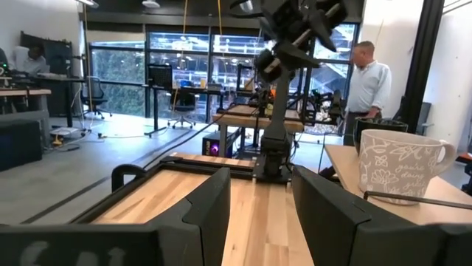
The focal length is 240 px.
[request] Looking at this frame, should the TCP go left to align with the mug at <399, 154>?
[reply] No
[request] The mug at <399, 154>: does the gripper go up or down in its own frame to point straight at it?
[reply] Down
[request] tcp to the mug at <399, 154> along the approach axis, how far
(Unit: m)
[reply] Approximately 0.201m
